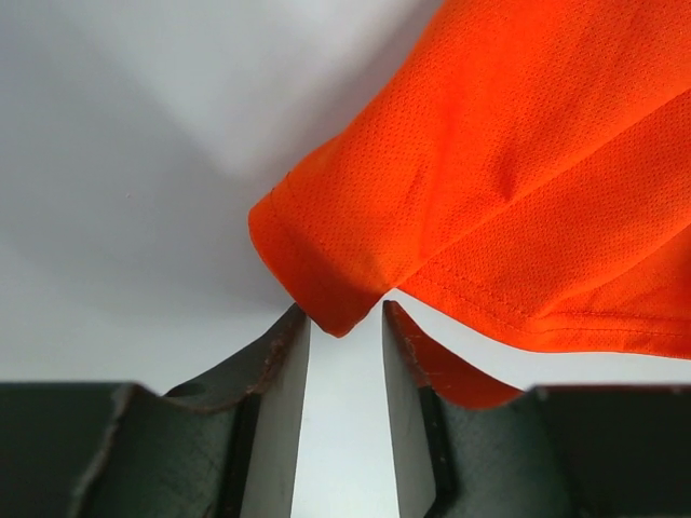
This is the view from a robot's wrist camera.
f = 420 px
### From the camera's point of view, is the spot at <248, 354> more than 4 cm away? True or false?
True.

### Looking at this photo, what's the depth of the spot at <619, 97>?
12.9 cm.

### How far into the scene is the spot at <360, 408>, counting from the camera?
18.3 cm.

